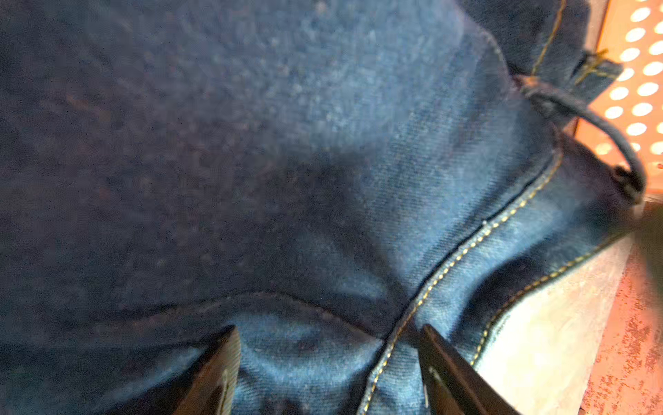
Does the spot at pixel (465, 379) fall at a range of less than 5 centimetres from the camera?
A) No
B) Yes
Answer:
A
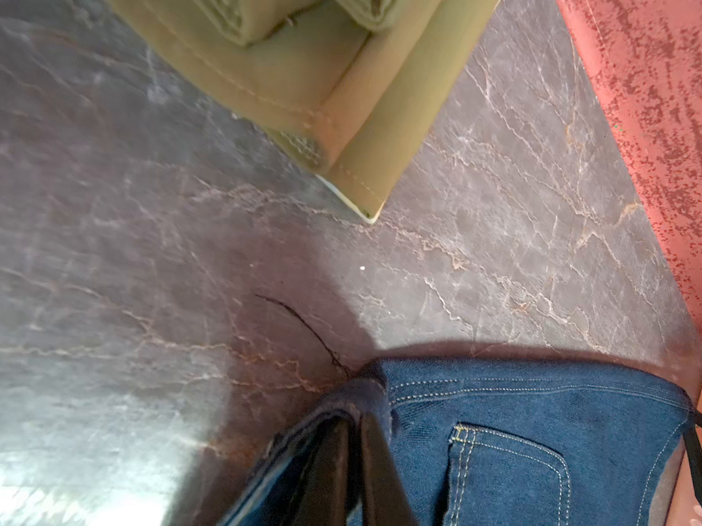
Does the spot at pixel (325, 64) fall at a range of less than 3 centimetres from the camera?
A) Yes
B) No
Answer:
B
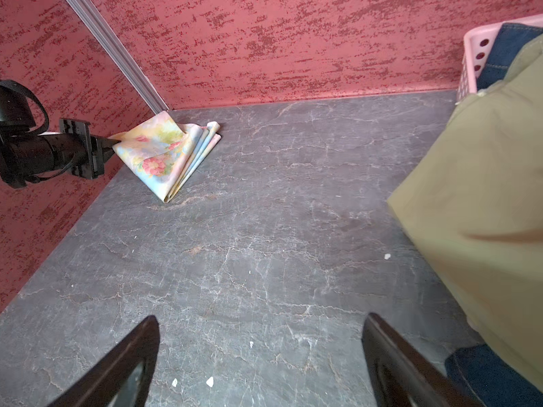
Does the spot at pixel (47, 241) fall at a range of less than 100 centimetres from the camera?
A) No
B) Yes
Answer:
B
